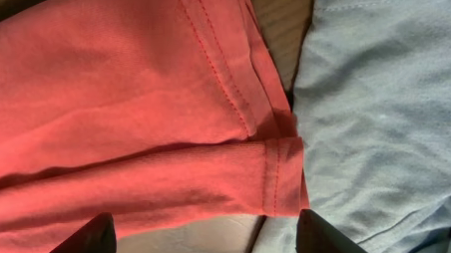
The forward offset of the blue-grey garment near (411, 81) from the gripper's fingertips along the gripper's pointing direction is 7.3 centimetres.
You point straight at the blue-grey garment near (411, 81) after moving 9.7 centimetres right and 2.5 centimetres up.
